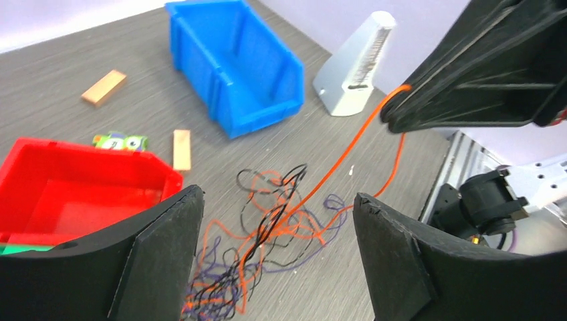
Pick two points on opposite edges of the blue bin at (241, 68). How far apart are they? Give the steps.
True size ≈ 17.5 cm
Edge pixels: (192, 86), (271, 30)
Size in pixels = √((271 − 192)² + (86 − 30)²) = 97 px
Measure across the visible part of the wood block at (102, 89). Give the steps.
True size ≈ 7.7 cm
Edge pixels: (88, 102), (123, 73)
Size in pixels = √((123 − 88)² + (102 − 73)²) = 45 px
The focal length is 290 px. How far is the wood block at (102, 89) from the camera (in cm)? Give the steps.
Depth = focal length × true size ÷ size in pixels = 290 × 7.7 ÷ 45 = 49.6 cm
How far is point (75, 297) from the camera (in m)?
0.059
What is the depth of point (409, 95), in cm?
14.4
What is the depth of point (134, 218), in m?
0.097
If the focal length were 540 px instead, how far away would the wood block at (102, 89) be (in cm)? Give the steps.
Depth = focal length × true size ÷ size in pixels = 540 × 7.7 ÷ 45 = 92.4 cm
